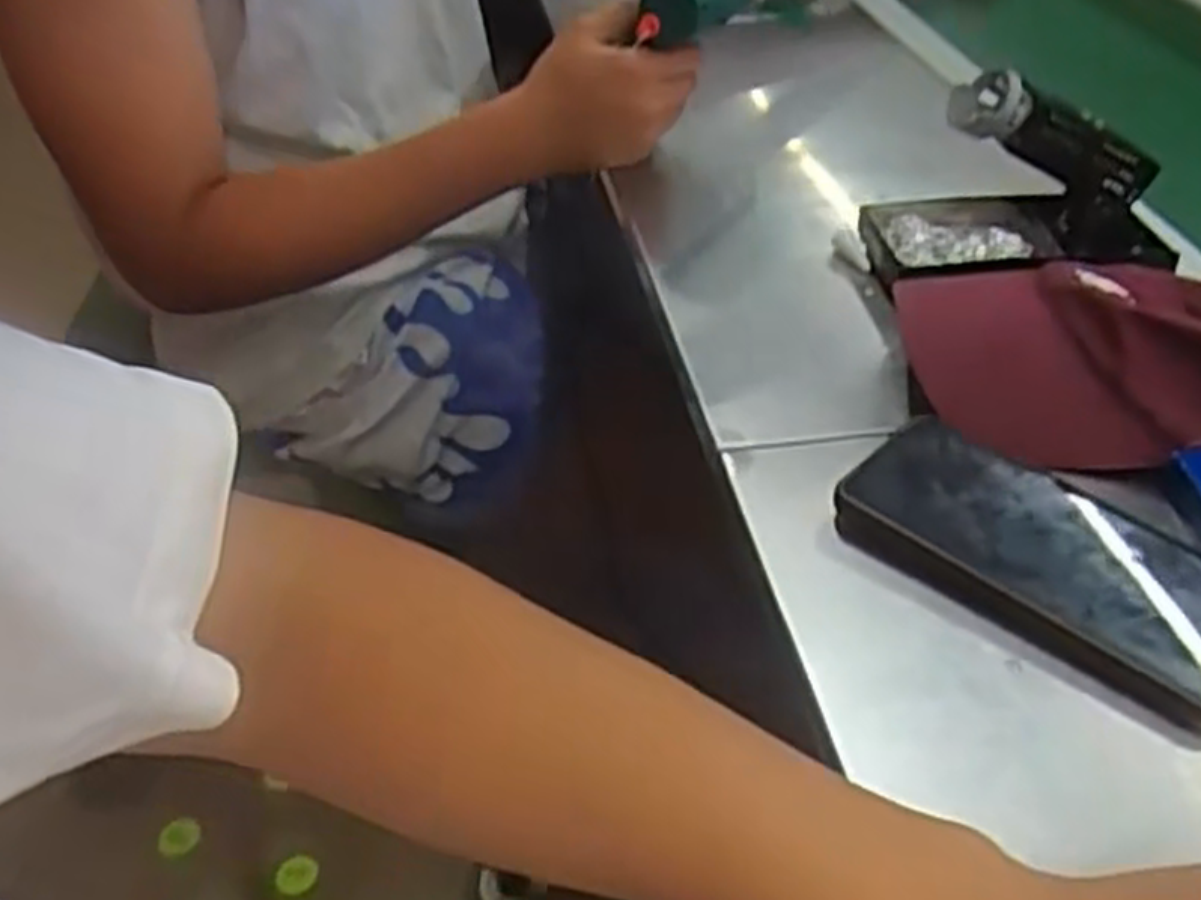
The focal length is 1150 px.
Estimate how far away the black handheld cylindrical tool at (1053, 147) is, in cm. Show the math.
Edge pixels: (954, 86), (1142, 196)
Actual span parallel to the image plane ≈ 12.2 cm
Span in the image = √((1142 − 954)² + (196 − 86)²) = 218 px
Depth = focal length × actual span / span in the image = 1150 × 12.2 / 218 = 64.4 cm
